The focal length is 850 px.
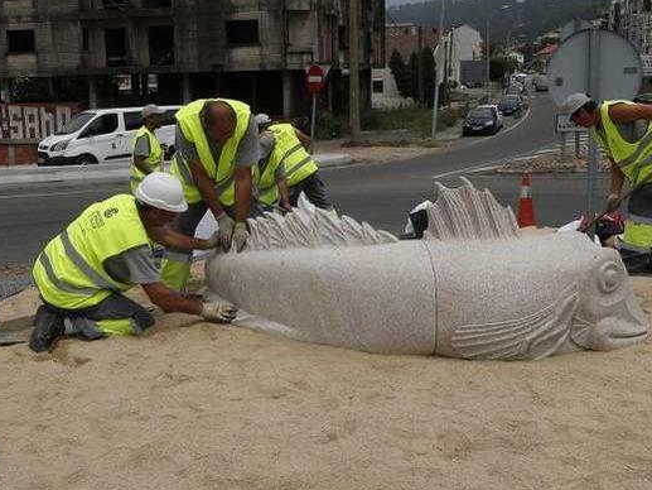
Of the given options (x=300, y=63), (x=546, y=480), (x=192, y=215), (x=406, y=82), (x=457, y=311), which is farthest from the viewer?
(x=406, y=82)

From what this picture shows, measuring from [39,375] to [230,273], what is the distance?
1.33m

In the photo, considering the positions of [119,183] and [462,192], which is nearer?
[462,192]

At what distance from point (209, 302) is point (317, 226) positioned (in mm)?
965

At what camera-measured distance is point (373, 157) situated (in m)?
26.1

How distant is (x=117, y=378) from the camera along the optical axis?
467 centimetres

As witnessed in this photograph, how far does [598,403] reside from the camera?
4212 mm

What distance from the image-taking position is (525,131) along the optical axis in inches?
1457

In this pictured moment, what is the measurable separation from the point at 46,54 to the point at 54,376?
1343 inches

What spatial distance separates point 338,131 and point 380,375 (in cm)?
3149

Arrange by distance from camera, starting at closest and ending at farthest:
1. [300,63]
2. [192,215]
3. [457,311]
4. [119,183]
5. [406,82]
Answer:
[457,311] → [192,215] → [119,183] → [300,63] → [406,82]

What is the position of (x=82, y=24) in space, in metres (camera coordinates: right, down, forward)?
(-10.24, -9.29, 36.23)

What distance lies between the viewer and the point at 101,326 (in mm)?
5402

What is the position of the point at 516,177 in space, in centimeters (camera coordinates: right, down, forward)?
(407, -144, 1783)

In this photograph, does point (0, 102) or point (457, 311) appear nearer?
point (457, 311)

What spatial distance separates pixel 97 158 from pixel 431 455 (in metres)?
20.4

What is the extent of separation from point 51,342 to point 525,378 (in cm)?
289

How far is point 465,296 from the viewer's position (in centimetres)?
474

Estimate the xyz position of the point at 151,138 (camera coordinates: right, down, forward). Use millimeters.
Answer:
(-1826, -1124, 9017)

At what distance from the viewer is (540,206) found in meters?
13.2

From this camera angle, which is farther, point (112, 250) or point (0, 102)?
point (0, 102)

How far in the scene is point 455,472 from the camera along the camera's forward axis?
141 inches

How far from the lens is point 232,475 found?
3606 mm
